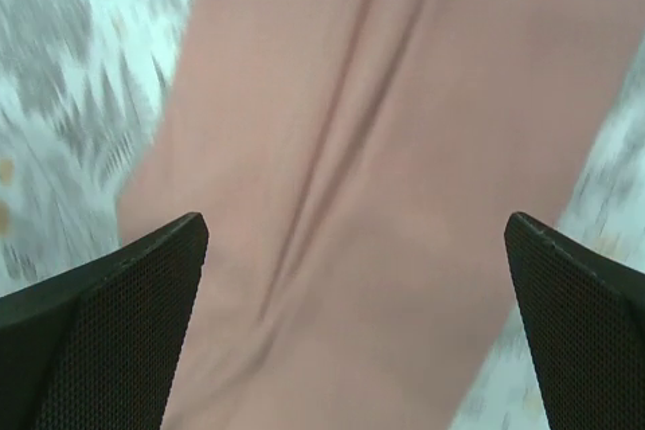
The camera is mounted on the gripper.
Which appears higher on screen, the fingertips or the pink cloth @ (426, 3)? In the image, the pink cloth @ (426, 3) appears higher than the fingertips.
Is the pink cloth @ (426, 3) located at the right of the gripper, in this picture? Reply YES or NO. YES
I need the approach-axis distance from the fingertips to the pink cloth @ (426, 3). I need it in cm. 14.2 cm or so.
